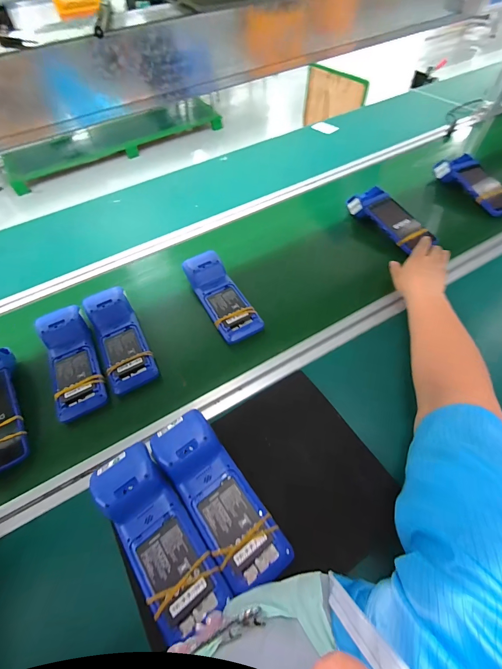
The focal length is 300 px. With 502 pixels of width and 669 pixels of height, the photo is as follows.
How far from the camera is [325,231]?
843 mm

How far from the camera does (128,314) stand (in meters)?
0.60

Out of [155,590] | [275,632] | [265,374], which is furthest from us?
[265,374]

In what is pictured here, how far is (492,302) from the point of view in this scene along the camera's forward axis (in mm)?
948

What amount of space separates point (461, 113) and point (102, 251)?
1.30 metres

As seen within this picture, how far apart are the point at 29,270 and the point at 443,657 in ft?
3.80

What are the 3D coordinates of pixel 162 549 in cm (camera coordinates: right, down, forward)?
(-10.6, 26.0, 36.3)

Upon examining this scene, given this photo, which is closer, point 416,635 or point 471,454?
point 416,635

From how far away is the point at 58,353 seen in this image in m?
0.56

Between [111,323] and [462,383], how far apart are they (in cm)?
58.4

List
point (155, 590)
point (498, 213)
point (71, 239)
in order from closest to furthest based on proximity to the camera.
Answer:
point (155, 590)
point (498, 213)
point (71, 239)

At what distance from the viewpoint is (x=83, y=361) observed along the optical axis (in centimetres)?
53.9

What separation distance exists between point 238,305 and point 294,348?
0.14 metres

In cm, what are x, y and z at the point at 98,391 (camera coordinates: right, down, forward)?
(-25.9, 9.7, 50.9)

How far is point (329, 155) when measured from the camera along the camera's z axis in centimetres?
101.6

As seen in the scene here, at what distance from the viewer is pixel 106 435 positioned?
520 millimetres

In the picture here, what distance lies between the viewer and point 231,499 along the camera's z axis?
0.39 m

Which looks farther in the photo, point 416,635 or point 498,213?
point 498,213

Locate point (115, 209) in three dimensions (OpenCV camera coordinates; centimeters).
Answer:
(-41.7, -38.3, 92.2)

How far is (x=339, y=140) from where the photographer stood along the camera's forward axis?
1.03 metres

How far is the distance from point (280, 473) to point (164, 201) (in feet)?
2.84

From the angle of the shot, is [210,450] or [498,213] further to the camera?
[498,213]

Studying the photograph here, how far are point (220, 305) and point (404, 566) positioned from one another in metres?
0.47
